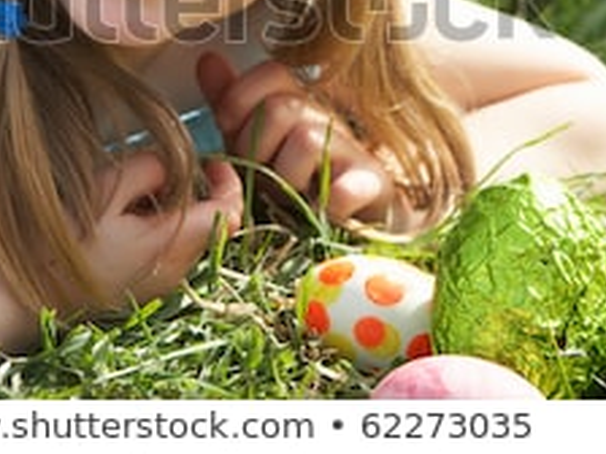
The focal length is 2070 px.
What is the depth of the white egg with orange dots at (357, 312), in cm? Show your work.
Opposite edges: (297, 312), (432, 312)
True size ≈ 15.3 cm
Size in pixels = 432 - 297 = 135 px
Distance = focal length · true size / size in pixels = 2070 · 15.3 / 135 = 234.6 cm
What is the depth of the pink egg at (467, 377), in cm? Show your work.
Opposite edges: (370, 397), (544, 398)
True size ≈ 17.2 cm
Size in pixels = √((544 - 370)² + (398 - 397)²) = 174 px
Distance = focal length · true size / size in pixels = 2070 · 17.2 / 174 = 204.6 cm
